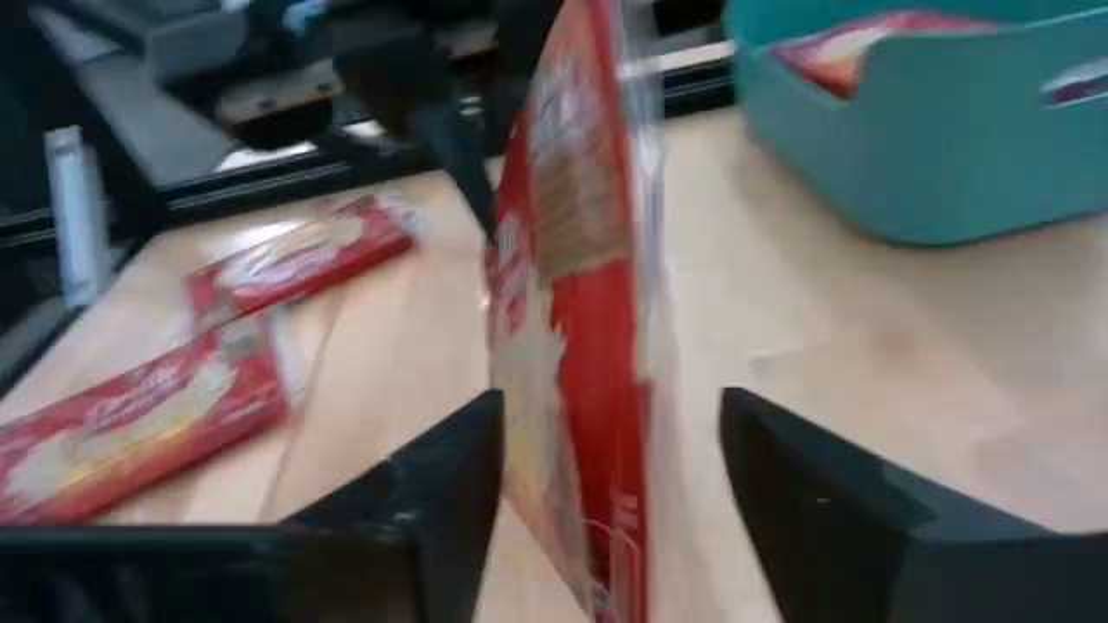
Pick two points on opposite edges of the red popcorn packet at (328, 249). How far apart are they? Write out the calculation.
Real size ~ 15.9 cm
Edges: (193, 308), (402, 218)
Apparent size = sqrt((402 - 193)**2 + (308 - 218)**2) = 228 px
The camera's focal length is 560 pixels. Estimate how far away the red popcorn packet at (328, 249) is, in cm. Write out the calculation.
Depth = focal length * real size / apparent size = 560 * 15.9 / 228 = 39.1 cm
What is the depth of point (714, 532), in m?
0.211
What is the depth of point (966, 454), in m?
0.214
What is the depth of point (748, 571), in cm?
19.8
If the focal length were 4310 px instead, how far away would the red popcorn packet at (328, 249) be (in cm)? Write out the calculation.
Depth = focal length * real size / apparent size = 4310 * 15.9 / 228 = 300.6 cm
